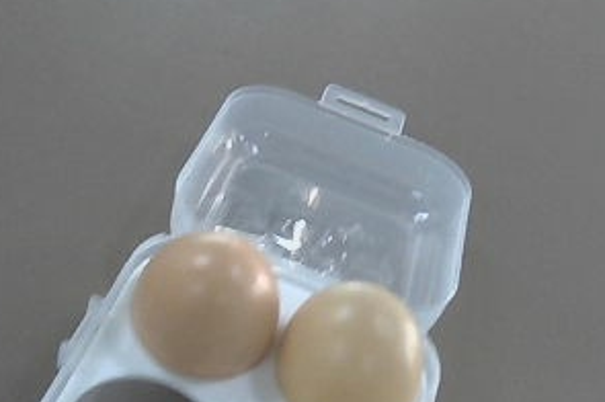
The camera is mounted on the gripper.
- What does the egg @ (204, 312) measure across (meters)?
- It's about 0.041 meters across.
